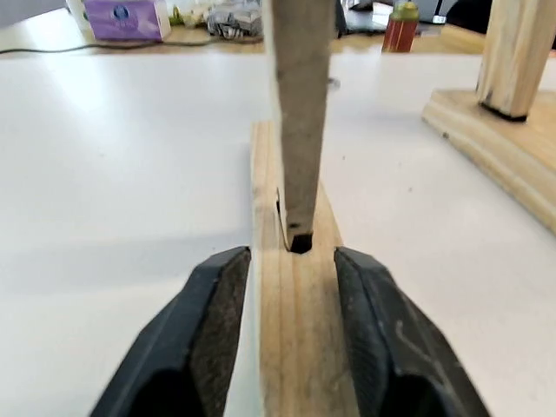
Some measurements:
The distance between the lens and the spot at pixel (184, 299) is 0.065 m.
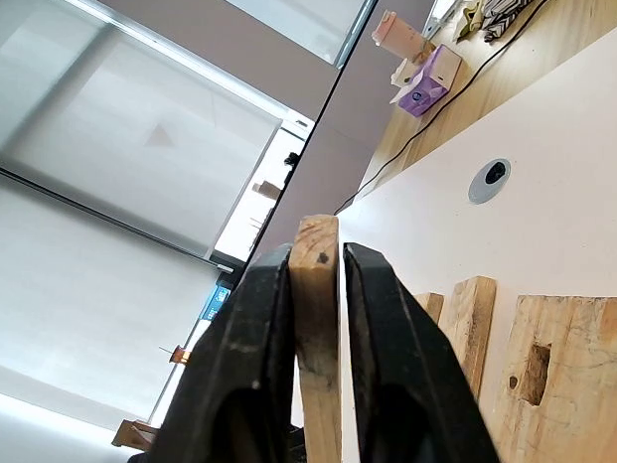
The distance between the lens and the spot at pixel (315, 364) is 0.094 m.
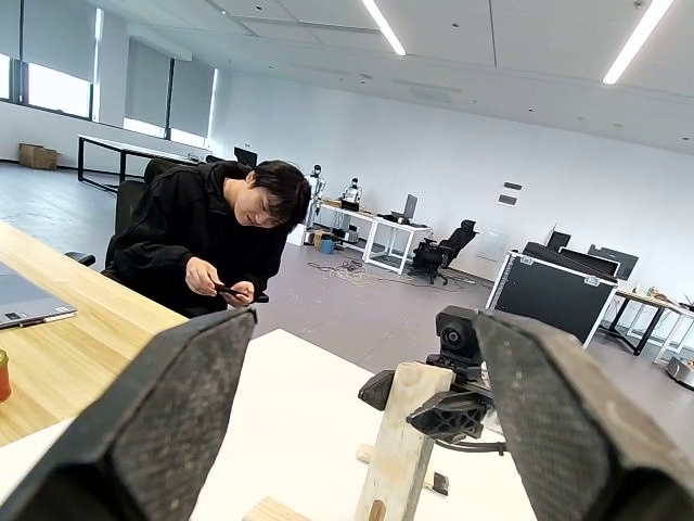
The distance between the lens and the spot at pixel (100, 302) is 0.699 m.
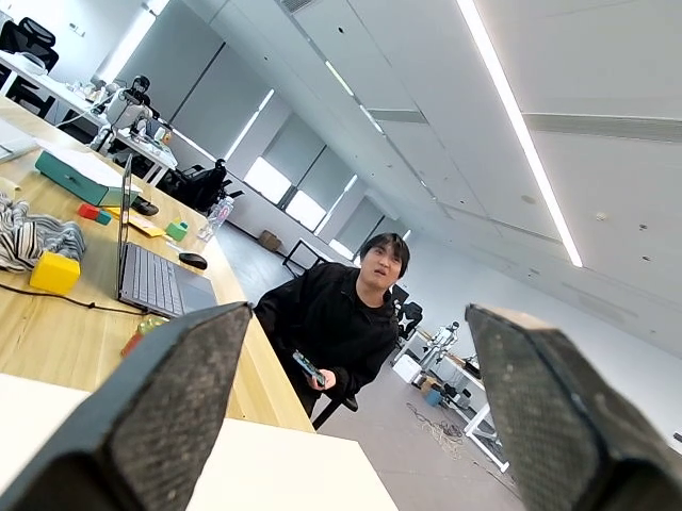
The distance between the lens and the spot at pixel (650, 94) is 1.583 m.
